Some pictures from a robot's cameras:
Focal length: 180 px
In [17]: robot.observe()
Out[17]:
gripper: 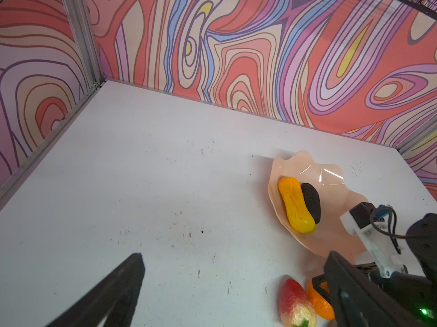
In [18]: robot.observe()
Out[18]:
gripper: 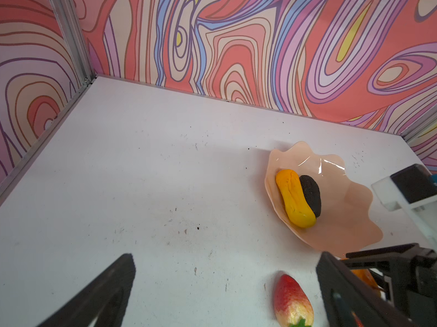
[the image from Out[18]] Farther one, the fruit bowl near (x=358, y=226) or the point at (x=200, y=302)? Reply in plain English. The farther one is the fruit bowl near (x=358, y=226).
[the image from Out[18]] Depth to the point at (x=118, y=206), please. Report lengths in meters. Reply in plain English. I'd estimate 0.347 m.
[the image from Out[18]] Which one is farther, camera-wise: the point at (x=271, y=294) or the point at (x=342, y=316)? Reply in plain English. The point at (x=271, y=294) is further.
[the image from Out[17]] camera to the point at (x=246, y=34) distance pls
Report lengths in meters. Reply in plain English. I'd say 0.504 m.
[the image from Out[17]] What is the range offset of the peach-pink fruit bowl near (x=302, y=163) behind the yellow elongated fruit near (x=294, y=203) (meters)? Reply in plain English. 0.088 m farther.
